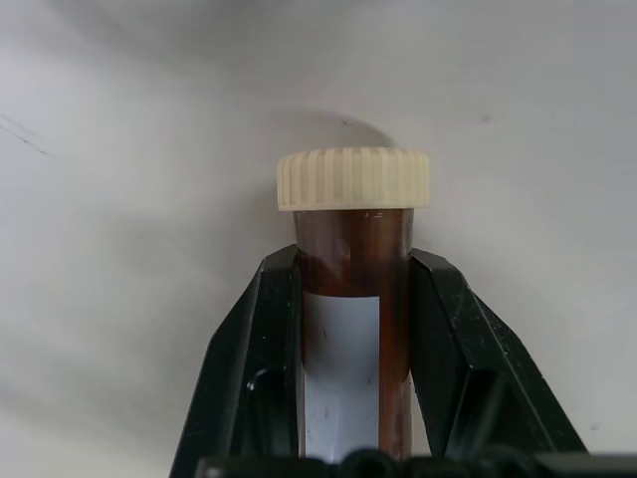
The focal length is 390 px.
Where along the depth axis is the loose test tube @ (352, 269), counting from the camera (millimeters)? Leave out the unit.
77
distance pixel (195, 276) and the loose test tube @ (352, 269)
Report lengths in millimeters. Leave out the unit.
50
Depth estimate for pixel (235, 203), please. Report lengths in millimeters. Leave out the unit.
103
Estimate how far from the lens pixel (377, 422) is. Report lengths in millimeters. Leave out the unit.
80
